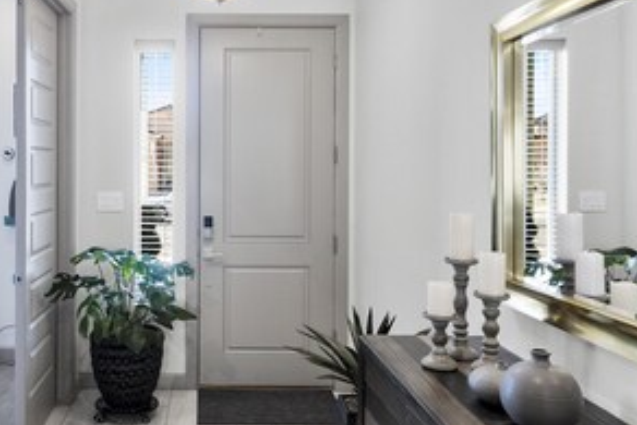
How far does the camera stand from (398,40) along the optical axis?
3.43 metres

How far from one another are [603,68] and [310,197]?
2.83 metres

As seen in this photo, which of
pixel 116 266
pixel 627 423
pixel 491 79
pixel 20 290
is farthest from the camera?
pixel 116 266

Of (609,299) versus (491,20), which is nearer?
(609,299)

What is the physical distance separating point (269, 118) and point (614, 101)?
9.52ft

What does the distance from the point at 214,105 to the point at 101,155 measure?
0.76 meters

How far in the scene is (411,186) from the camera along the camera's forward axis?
323 centimetres

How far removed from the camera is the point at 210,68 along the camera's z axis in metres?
4.26

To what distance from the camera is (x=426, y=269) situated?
118 inches

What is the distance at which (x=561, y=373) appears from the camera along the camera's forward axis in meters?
1.48

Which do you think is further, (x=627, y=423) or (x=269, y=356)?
(x=269, y=356)

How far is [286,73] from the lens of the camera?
4349 millimetres

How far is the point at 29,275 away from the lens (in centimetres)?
328

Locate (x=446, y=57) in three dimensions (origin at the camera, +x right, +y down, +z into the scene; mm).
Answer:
(473, -595, 2774)

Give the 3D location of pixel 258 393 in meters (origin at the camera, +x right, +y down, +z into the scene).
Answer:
(-0.38, 1.08, 4.36)

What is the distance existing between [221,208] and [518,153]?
2.49 m

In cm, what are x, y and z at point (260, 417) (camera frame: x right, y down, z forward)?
(-33, 111, 396)

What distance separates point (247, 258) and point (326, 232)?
0.51 m

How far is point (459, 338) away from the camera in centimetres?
204

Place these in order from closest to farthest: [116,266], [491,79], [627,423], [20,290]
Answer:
[627,423], [491,79], [20,290], [116,266]

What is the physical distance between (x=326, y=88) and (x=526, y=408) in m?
3.17

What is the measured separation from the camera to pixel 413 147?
3.20m

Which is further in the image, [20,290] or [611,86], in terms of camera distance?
[20,290]
